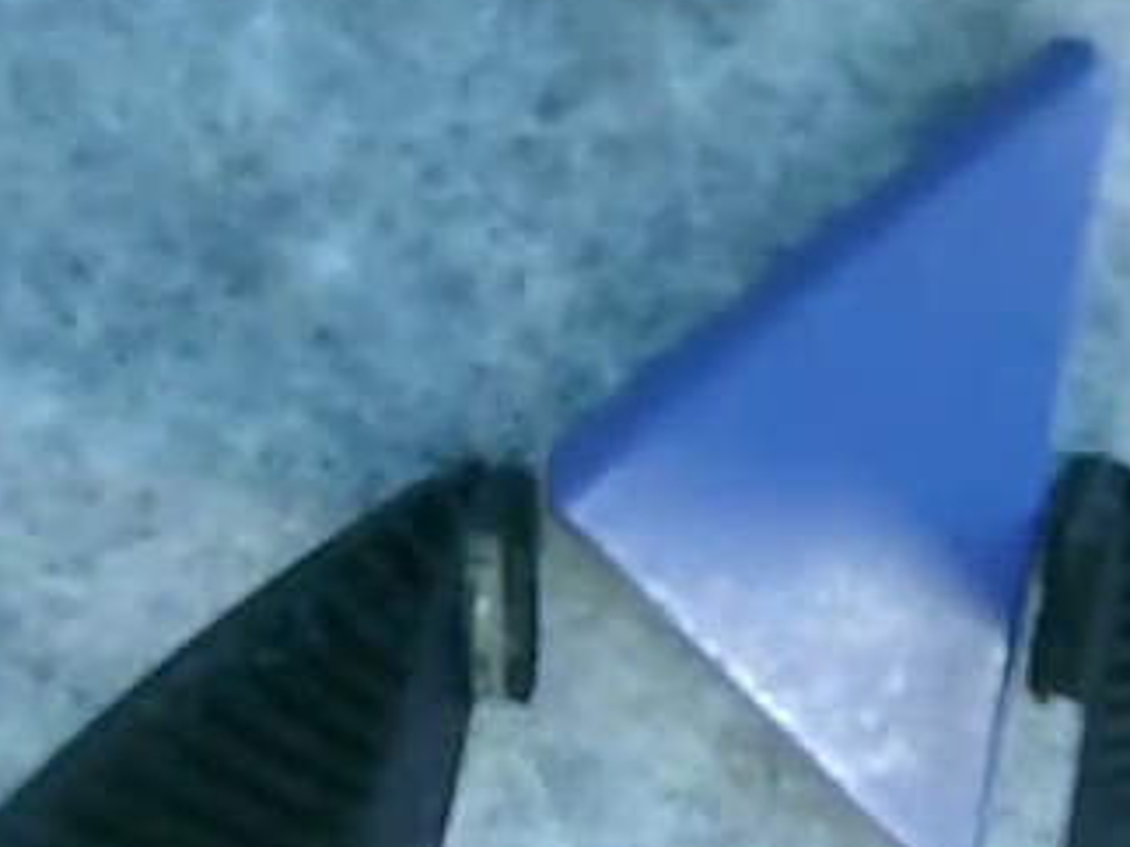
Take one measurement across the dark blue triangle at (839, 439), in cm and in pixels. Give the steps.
Physical size ≈ 3.0 cm
Edges: (615, 398), (1052, 478)
Apparent size = √((1052 − 615)² + (478 − 398)²) = 444 px
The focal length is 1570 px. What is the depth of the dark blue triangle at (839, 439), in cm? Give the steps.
Distance from the camera = focal length × physical size ÷ apparent size = 1570 × 3.0 ÷ 444 = 10.6 cm
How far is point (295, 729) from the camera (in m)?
0.092
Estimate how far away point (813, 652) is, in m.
0.108
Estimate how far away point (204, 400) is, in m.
0.113
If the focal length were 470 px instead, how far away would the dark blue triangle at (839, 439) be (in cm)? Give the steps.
Distance from the camera = focal length × physical size ÷ apparent size = 470 × 3.0 ÷ 444 = 3.2 cm
